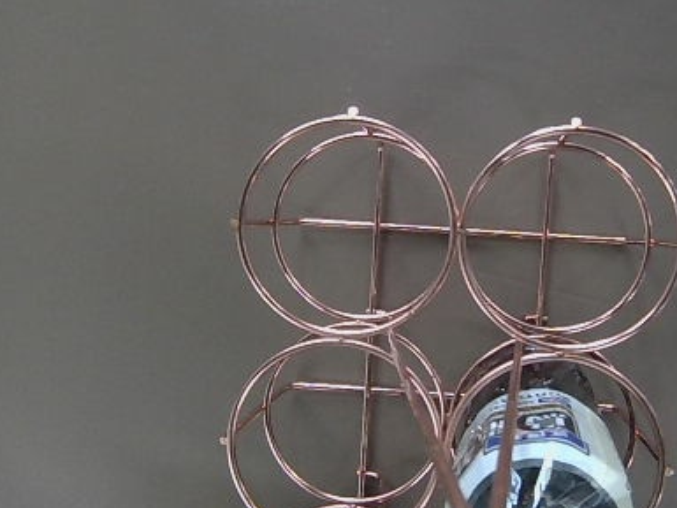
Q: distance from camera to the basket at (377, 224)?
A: 0.425m
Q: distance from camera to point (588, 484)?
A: 0.270m
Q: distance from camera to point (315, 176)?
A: 0.431m
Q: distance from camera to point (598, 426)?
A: 0.319m
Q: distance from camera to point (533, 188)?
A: 0.413m
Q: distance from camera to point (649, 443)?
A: 0.406m
